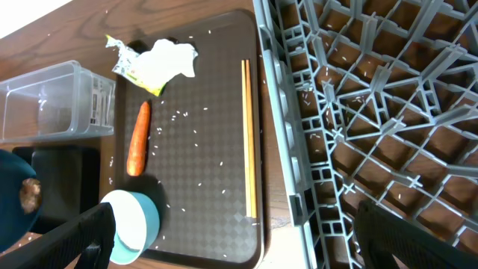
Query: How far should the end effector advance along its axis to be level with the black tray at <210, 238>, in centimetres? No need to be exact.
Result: 21
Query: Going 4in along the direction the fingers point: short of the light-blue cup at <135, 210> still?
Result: Yep.
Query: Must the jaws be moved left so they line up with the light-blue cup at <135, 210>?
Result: Yep.
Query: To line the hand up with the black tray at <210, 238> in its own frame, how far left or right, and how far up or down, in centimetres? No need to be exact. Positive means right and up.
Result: (-4, -24)
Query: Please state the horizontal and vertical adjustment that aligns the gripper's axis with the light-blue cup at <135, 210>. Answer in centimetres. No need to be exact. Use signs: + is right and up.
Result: (-17, -22)
